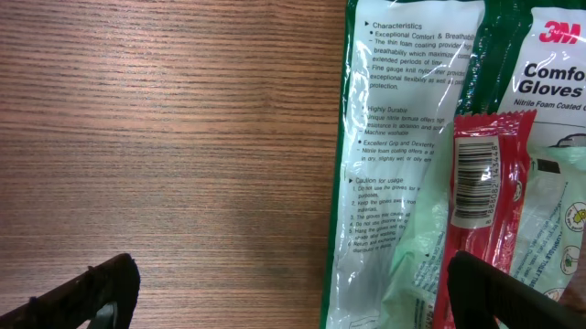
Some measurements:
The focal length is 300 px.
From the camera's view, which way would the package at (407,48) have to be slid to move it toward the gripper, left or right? left
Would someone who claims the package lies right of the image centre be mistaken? no
